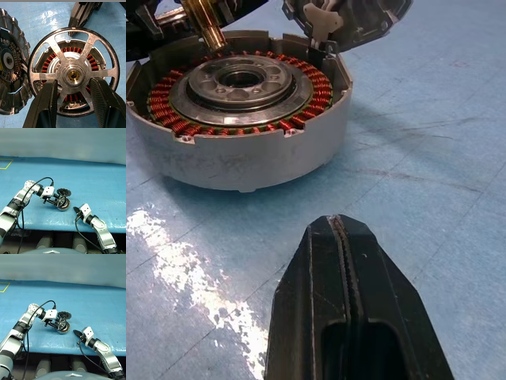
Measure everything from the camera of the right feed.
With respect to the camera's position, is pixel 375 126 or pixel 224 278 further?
pixel 375 126

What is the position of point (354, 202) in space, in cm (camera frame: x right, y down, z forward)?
(1.5, 0.5, 12.9)

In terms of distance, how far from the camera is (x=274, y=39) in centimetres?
15.9

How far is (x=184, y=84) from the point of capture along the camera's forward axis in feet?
0.425

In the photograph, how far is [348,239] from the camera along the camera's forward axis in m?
0.080

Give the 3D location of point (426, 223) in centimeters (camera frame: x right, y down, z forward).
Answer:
(4.2, 1.3, 12.3)

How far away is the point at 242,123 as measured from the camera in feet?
0.376

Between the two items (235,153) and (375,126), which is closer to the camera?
(235,153)

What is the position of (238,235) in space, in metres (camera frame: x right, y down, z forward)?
(-0.029, 0.017, 0.116)

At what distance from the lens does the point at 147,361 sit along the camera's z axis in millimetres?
87

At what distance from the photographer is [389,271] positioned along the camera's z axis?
73 mm

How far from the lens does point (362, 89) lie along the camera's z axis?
0.608 ft

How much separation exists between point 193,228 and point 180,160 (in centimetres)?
2.8

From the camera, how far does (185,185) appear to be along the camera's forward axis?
13.1 centimetres

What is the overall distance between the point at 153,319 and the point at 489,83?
0.212 meters

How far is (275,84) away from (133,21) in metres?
0.063

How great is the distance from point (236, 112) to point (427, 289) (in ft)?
0.304

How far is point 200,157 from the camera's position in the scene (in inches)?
3.98

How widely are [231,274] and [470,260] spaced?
8.4 centimetres

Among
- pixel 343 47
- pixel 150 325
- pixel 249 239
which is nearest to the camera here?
pixel 150 325

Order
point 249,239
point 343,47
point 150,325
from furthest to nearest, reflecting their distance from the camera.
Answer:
1. point 343,47
2. point 249,239
3. point 150,325

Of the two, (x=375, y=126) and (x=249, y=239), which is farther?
(x=375, y=126)

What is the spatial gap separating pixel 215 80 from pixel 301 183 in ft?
0.187
